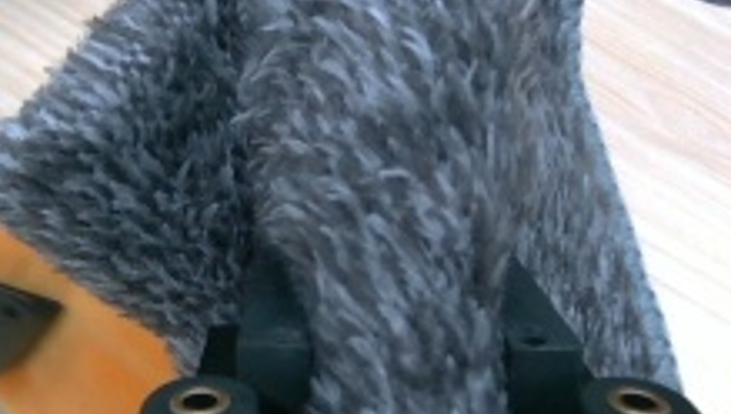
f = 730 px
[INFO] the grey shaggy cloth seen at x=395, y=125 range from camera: 81 millimetres
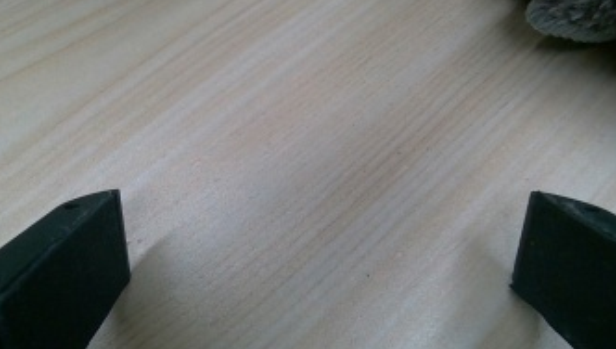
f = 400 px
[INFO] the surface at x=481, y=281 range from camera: 100 millimetres
